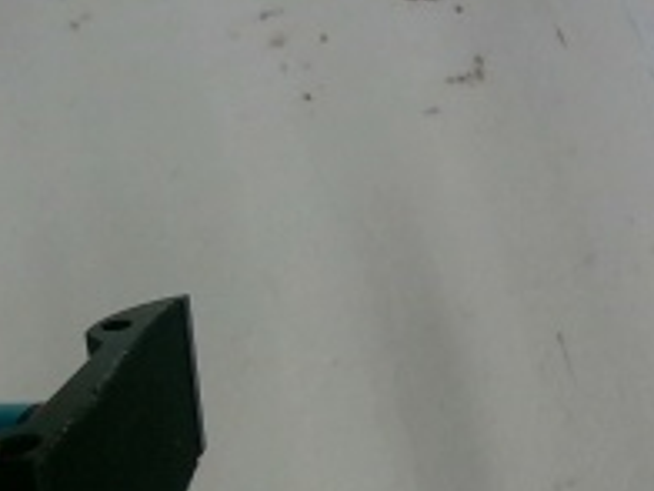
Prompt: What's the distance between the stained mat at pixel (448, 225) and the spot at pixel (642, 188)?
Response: 6cm

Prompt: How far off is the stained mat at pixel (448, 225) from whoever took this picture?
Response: 23cm

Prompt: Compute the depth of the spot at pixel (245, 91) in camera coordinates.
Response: 25cm

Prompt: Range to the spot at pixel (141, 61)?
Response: 25cm

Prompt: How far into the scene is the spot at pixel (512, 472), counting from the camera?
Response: 21cm

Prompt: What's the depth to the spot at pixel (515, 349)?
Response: 22cm

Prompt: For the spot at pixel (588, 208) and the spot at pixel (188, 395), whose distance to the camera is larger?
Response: the spot at pixel (588, 208)

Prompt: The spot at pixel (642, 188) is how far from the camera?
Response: 23cm

